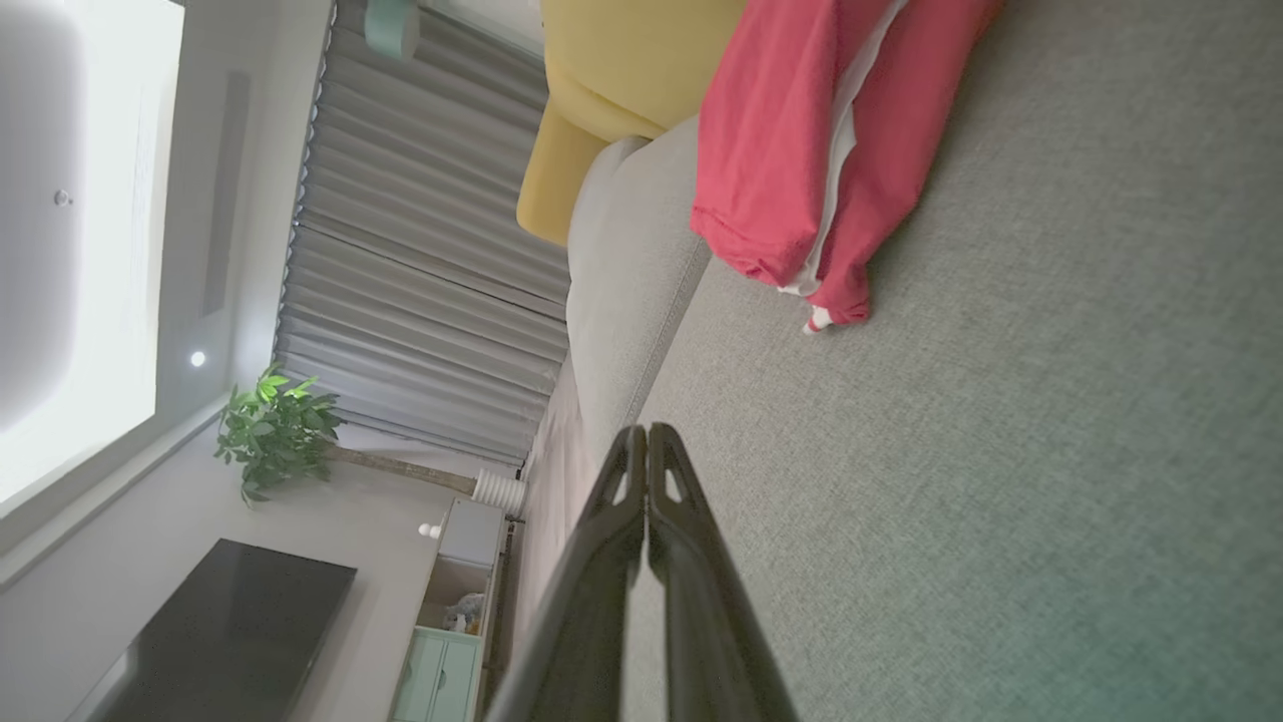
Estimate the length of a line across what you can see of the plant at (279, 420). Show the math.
True span ≈ 73.5 cm
Endpoints: (264, 491), (289, 378)
Span in the image = sqrt((289 - 264)^2 + (491 - 378)^2) = 116 px
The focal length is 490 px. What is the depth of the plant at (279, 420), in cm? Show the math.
Depth = focal length * true span / span in the image = 490 * 73.5 / 116 = 310.5 cm
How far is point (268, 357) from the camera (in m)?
3.596
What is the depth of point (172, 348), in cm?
295.1
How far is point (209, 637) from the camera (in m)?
2.094
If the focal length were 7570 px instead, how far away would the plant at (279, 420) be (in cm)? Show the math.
Depth = focal length * true span / span in the image = 7570 * 73.5 / 116 = 4796.5 cm
